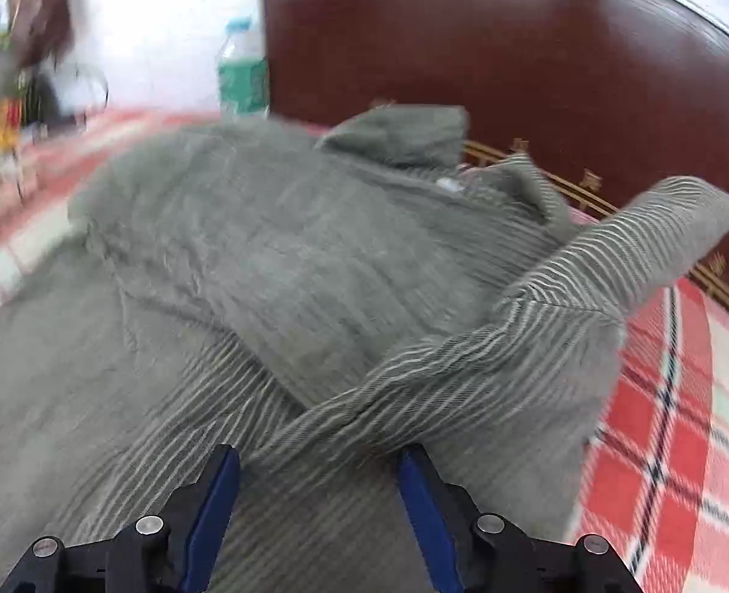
> From where this photo was taken, how far away is pixel x=548, y=119 (cm)?
Looks like 28.7 cm.
> What is the depth value of pixel x=220, y=389 (cm)?
About 14.2 cm.
> Would you say pixel x=321, y=343 is behind pixel x=317, y=569, depth-wise, from the camera's view? Write 1 for yes and 0 for no.
1
> From the camera, how far is pixel x=110, y=106 (cm)?
About 63.9 cm from the camera.
> Please verify whether the lens is less than 100 cm from pixel x=207, y=112. Write 1 for yes and 0 for no.
1
> Camera-to-pixel x=447, y=164 range (cm)?
25.6 cm or so.
